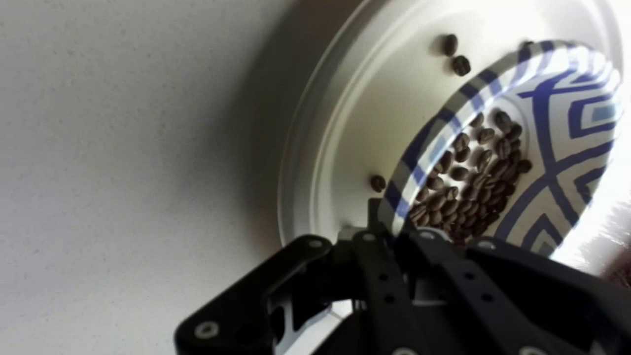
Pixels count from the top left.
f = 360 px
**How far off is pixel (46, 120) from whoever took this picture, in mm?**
It's roughly 121 millimetres from the lens.

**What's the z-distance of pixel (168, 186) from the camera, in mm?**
Approximately 148 millimetres.

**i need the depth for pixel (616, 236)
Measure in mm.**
Maybe 342 millimetres.

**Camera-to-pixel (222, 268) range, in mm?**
178 millimetres.

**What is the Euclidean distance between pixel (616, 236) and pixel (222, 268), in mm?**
Looks like 368 millimetres.

